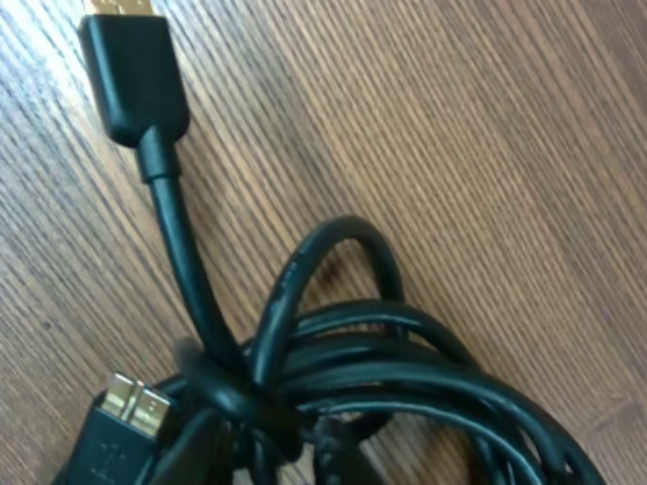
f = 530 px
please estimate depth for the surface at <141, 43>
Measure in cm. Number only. 11.4
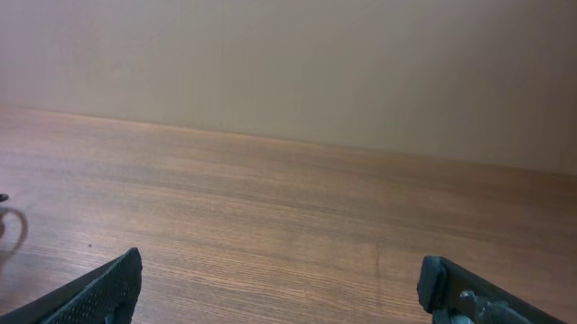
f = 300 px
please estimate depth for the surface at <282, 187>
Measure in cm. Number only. 46.7
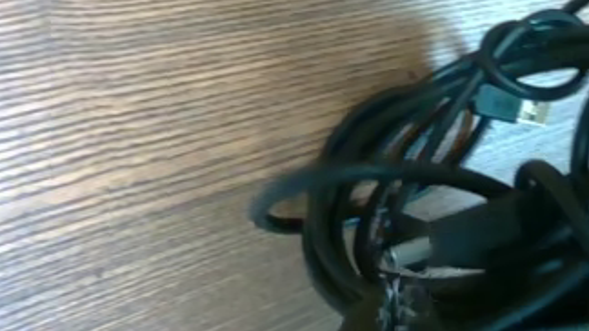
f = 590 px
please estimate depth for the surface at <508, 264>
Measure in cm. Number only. 14.1
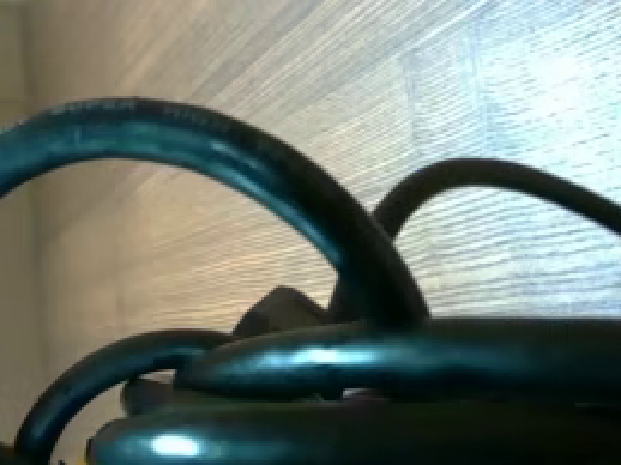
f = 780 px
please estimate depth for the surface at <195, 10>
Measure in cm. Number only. 47.1
